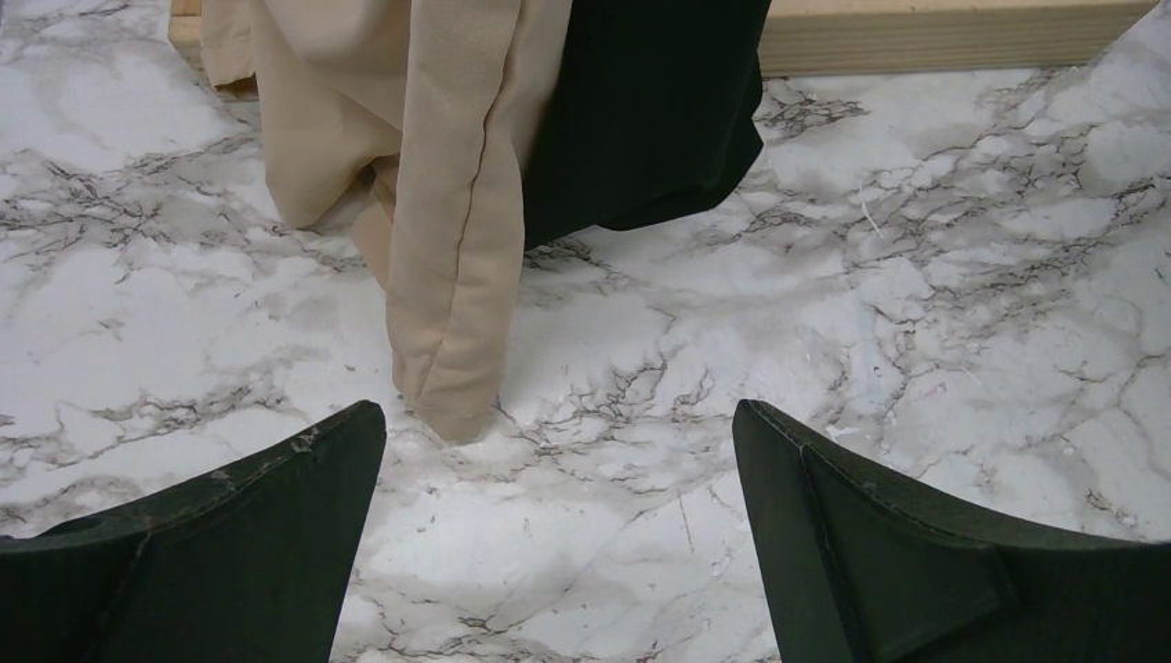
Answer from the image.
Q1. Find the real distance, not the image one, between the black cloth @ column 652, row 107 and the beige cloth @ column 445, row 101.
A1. 10.6 centimeters

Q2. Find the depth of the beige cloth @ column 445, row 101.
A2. 15.5 centimeters

